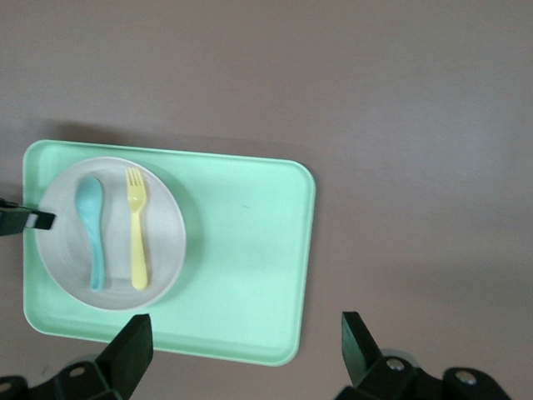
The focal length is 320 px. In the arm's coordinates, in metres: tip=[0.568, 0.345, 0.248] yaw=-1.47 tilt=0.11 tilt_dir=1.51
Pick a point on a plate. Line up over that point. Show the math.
Plate: pixel (63, 246)
Spot straight below the gripper: (279, 230)
Error right in the picture ≈ -0.283 m
Error up in the picture ≈ -0.021 m
Picture right, in the arm's axes = (cos(yaw), sin(yaw)) = (cos(-1.47), sin(-1.47)) = (0.101, -0.995)
Picture up, in the arm's axes = (-sin(yaw), cos(yaw)) = (0.995, 0.101)
Move = error right × picture right + error up × picture up = -0.283 × (0.101, -0.995) + (-0.021) × (0.995, 0.101) = (-0.049, 0.279) m
Goal = tip + move = (0.568, 0.345) + (-0.049, 0.279) = (0.519, 0.624) m
Length of the move = √((-0.049)² + 0.279²) = 0.283 m
Lined up before moving (within 0.02 m)? 0.283 ≥ 0.02, so no
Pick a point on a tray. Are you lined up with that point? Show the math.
Tray: pixel (234, 303)
Spot straight below the gripper: (279, 230)
Error right in the picture ≈ -0.059 m
Error up in the picture ≈ -0.097 m
Picture right, in the arm's axes = (cos(yaw), sin(yaw)) = (cos(-1.47), sin(-1.47)) = (0.101, -0.995)
Picture up, in the arm's axes = (-sin(yaw), cos(yaw)) = (0.995, 0.101)
Move = error right × picture right + error up × picture up = -0.059 × (0.101, -0.995) + (-0.097) × (0.995, 0.101) = (-0.102, 0.049) m
Goal = tip + move = (0.568, 0.345) + (-0.102, 0.049) = (0.466, 0.394) m
Length of the move = √((-0.102)² + 0.049²) = 0.113 m
Lined up (within 0.02 m)? 0.113 ≥ 0.02, so no
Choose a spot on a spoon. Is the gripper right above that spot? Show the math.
Spoon: pixel (89, 193)
Spot straight below the gripper: (279, 230)
Error right in the picture ≈ -0.235 m
Error up in the picture ≈ 0.049 m
Picture right, in the arm's axes = (cos(yaw), sin(yaw)) = (cos(-1.47), sin(-1.47)) = (0.101, -0.995)
Picture up, in the arm's axes = (-sin(yaw), cos(yaw)) = (0.995, 0.101)
Move = error right × picture right + error up × picture up = -0.235 × (0.101, -0.995) + 0.049 × (0.995, 0.101) = (0.025, 0.239) m
Goal = tip + move = (0.568, 0.345) + (0.025, 0.239) = (0.593, 0.584) m
Length of the move = √(0.025² + 0.239²) = 0.240 m
Lined up (within 0.02 m)? 0.240 ≥ 0.02, so no
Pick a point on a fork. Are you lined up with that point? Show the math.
Fork: pixel (137, 196)
Spot straight below the gripper: (279, 230)
Error right in the picture ≈ -0.176 m
Error up in the picture ≈ 0.045 m
Picture right, in the arm's axes = (cos(yaw), sin(yaw)) = (cos(-1.47), sin(-1.47)) = (0.101, -0.995)
Picture up, in the arm's axes = (-sin(yaw), cos(yaw)) = (0.995, 0.101)
Move = error right × picture right + error up × picture up = -0.176 × (0.101, -0.995) + 0.045 × (0.995, 0.101) = (0.027, 0.180) m
Goal = tip + move = (0.568, 0.345) + (0.027, 0.180) = (0.595, 0.525) m
Length of the move = √(0.027² + 0.180²) = 0.182 m
Lined up (within 0.02 m)? 0.182 ≥ 0.02, so no
